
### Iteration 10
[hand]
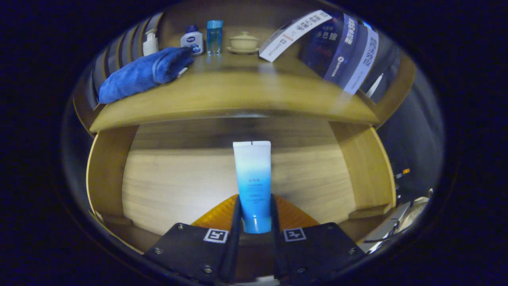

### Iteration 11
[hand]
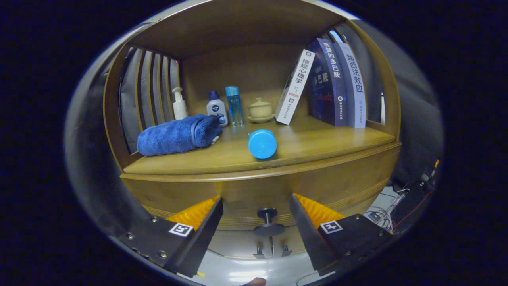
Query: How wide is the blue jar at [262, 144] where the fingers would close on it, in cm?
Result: That'd be about 3.0 centimeters.
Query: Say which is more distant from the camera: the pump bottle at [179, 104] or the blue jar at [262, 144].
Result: The pump bottle is farther.
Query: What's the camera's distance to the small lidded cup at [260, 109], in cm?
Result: Looks like 34.9 centimeters.
